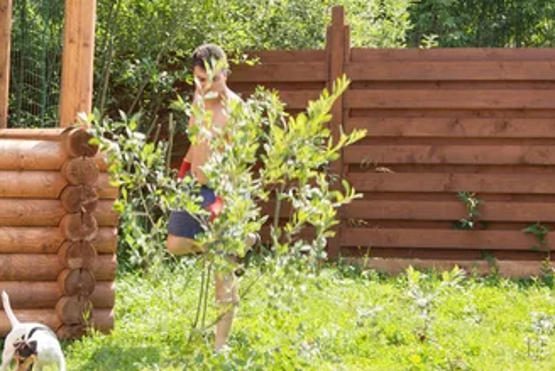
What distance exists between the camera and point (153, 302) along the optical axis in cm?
933

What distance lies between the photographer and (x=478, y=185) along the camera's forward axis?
11.5 meters

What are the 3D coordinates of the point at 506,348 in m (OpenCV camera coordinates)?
(1.32, 0.94, 7.89)

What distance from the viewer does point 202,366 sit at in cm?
575

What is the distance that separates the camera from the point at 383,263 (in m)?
11.4

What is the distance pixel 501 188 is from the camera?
11436 millimetres

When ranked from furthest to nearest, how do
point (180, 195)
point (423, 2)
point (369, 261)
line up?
point (423, 2) → point (369, 261) → point (180, 195)

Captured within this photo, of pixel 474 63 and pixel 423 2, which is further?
pixel 423 2

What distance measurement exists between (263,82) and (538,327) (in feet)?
13.4

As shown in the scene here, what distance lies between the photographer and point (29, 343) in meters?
6.58

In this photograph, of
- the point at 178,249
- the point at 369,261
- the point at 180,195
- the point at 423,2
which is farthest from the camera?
the point at 423,2

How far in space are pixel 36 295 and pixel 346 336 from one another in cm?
186

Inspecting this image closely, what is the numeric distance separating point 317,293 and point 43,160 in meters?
2.45

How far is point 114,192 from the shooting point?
27.2ft

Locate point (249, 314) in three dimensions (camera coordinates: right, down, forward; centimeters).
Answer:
(-16, 72, 761)

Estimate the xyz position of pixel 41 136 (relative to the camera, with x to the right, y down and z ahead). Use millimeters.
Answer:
(-1454, -302, 8242)

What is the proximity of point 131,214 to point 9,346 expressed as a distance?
1191mm

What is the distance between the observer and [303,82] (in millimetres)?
11677

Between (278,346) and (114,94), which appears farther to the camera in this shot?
(114,94)

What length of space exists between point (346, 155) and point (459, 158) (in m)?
0.95

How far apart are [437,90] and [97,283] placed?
4320mm

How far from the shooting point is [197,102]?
20.7 feet

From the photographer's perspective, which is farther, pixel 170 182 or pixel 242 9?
pixel 242 9
